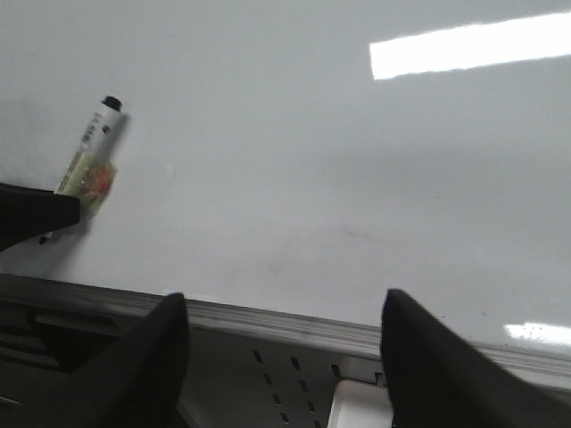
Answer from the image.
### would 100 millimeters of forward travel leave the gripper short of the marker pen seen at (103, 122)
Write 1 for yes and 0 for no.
1

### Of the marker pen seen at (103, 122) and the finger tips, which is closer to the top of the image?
The marker pen seen at (103, 122)

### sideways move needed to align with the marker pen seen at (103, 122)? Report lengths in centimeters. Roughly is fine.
Left by 15 centimeters

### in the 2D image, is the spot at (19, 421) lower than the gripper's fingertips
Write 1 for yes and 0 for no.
1

